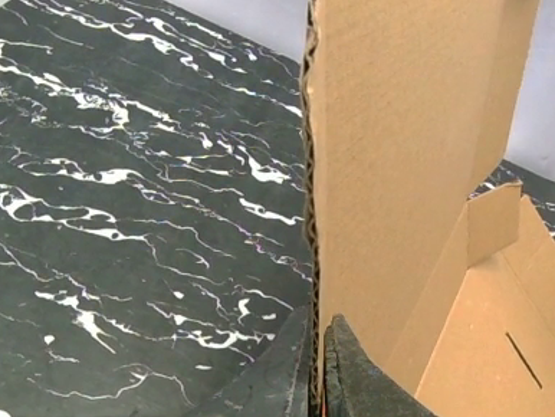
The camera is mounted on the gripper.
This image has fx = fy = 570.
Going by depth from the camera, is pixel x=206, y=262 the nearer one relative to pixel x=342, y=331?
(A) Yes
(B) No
(B) No
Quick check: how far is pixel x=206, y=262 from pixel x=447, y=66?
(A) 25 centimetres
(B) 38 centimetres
(A) 25 centimetres
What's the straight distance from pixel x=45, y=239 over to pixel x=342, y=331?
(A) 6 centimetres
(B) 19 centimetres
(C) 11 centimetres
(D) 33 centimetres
(D) 33 centimetres
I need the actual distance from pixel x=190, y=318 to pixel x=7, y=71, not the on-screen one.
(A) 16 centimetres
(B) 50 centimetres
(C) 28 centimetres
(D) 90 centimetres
(C) 28 centimetres
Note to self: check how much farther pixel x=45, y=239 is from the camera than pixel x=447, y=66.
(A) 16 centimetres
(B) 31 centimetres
(A) 16 centimetres
